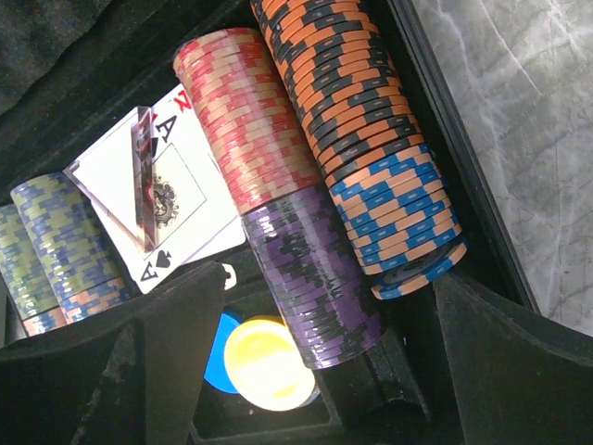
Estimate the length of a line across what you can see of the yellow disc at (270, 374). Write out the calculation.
Physical size ≈ 4.9 cm
Endpoints: (242, 324), (290, 409)
Size in the image = sqrt((290 - 242)^2 + (409 - 324)^2) = 98 px
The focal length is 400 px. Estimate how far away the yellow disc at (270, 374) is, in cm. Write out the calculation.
Depth = focal length * physical size / size in the image = 400 * 4.9 / 98 = 20.0 cm
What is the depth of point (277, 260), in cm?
15.4
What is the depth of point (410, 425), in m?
0.170
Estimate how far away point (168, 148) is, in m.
0.191
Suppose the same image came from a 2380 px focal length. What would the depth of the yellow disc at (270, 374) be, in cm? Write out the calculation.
Depth = focal length * physical size / size in the image = 2380 * 4.9 / 98 = 119.0 cm
